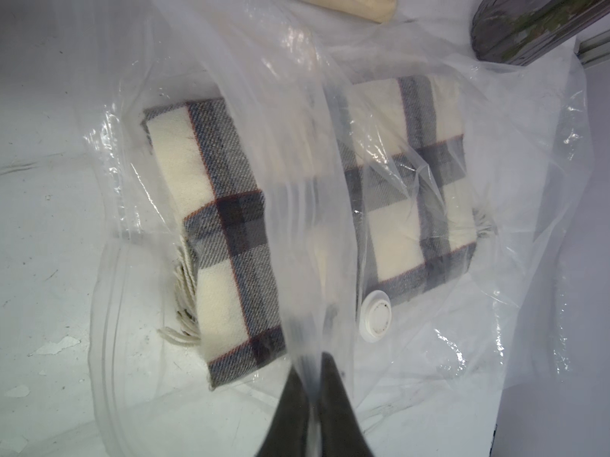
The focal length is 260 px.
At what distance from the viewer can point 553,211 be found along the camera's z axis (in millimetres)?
429

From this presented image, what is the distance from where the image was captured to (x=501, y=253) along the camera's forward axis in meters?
0.400

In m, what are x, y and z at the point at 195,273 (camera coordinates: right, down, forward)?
(-0.106, 0.041, 0.254)

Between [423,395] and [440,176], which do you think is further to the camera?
[423,395]

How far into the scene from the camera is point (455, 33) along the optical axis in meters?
0.344

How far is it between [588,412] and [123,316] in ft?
2.329

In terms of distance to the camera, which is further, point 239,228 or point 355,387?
point 355,387

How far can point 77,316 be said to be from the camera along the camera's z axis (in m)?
0.252

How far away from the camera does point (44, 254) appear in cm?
24.2

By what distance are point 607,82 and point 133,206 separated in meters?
0.755

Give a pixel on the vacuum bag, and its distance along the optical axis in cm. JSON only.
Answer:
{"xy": [524, 166], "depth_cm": 40.0}

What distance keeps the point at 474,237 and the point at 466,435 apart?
12.31 inches

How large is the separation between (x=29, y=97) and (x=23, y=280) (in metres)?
0.153

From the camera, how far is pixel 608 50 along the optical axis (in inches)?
16.97

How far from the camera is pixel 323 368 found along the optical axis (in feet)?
0.276

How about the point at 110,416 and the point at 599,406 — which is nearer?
the point at 110,416

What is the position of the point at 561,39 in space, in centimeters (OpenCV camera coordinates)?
(32.2, -22.2, 31.1)

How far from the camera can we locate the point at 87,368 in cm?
25.6
